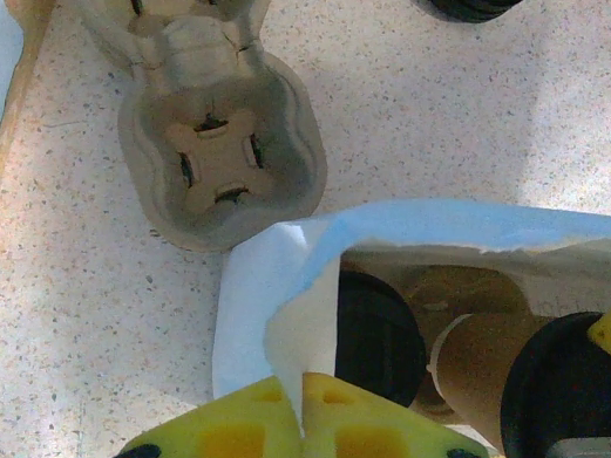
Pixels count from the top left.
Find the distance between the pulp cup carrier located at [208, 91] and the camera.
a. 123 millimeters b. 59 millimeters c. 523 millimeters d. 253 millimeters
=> d.
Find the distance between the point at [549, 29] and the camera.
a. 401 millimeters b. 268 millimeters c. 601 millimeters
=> a.
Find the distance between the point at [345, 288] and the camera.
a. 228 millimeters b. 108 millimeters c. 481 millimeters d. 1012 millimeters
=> a.
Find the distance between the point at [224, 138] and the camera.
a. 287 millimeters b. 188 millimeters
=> a.
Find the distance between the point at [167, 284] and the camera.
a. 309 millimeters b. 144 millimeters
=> a.
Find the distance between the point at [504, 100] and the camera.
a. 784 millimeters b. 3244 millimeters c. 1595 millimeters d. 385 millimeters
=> d.
